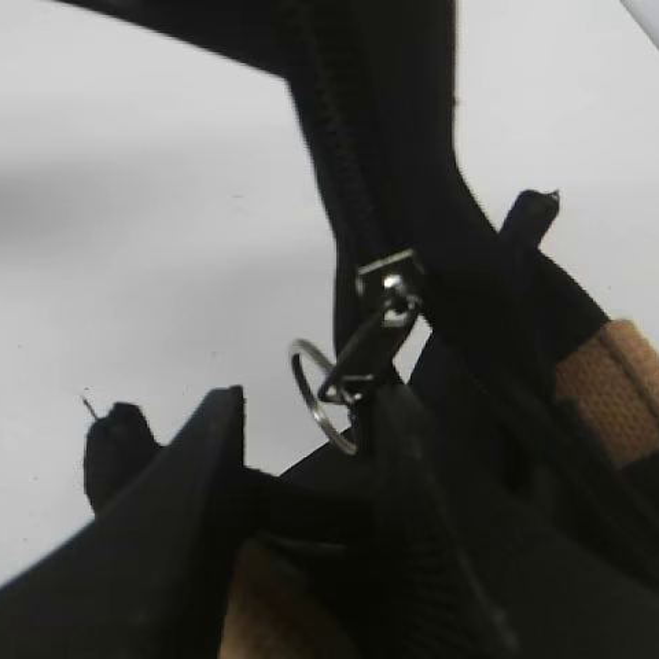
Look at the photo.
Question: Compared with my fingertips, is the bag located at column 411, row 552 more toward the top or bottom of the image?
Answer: Bottom.

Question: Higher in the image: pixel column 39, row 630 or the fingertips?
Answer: The fingertips.

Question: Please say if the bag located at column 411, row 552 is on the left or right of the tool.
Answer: Right.

